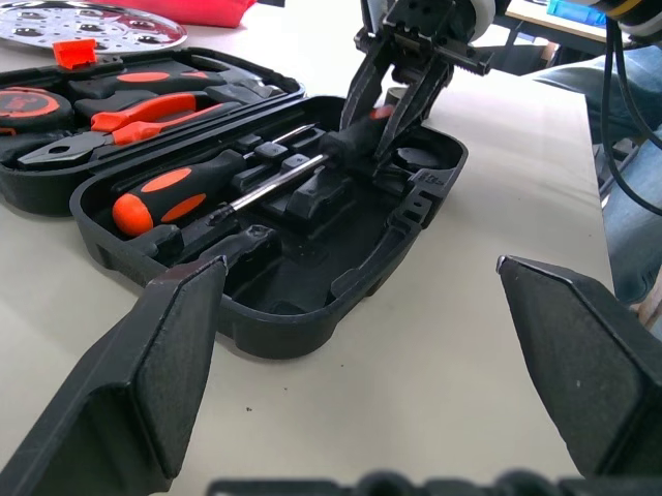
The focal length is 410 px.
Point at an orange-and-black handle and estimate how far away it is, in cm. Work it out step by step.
Pixel: (177, 191)
Edge pixels: (170, 171), (189, 211)
Apparent span = sqrt((189 - 170)**2 + (211 - 171)**2) = 44 px
True span ~ 2.2 cm
Distance from the camera = focal length * true span / apparent span = 410 * 2.2 / 44 = 20.5 cm
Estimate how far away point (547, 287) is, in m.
0.082
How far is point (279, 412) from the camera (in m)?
0.141
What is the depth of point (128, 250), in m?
0.156
